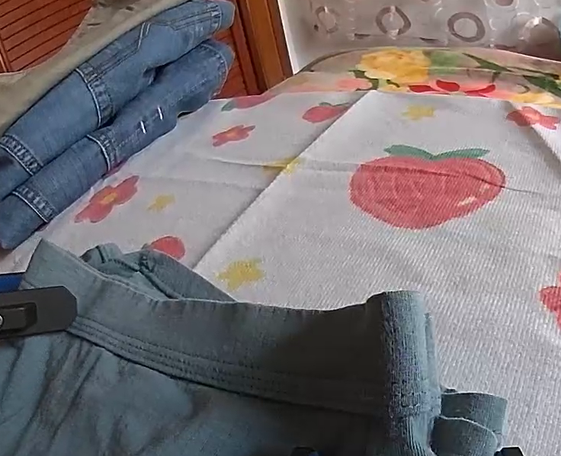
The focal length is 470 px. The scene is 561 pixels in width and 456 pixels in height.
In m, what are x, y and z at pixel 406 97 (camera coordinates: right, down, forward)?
(0.088, -0.100, 0.336)

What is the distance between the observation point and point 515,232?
0.606 feet

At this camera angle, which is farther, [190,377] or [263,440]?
[190,377]

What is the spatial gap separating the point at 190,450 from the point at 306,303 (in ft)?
0.244

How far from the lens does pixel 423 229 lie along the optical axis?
0.202 meters

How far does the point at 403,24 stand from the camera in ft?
6.362

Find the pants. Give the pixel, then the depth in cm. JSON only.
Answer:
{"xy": [120, 433], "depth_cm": 14.7}

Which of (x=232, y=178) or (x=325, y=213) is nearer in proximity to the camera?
(x=325, y=213)

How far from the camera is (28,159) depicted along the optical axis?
1.072 ft

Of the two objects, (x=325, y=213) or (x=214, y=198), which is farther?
(x=214, y=198)

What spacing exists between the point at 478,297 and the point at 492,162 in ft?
0.347

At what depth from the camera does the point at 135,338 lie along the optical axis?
175 mm

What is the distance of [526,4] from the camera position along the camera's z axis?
5.215ft

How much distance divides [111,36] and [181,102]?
0.302 feet

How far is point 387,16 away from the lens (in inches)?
76.97

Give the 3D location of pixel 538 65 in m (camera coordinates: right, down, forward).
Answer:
(0.654, -0.484, 1.108)

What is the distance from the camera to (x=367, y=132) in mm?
299

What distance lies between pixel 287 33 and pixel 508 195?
227.6 centimetres
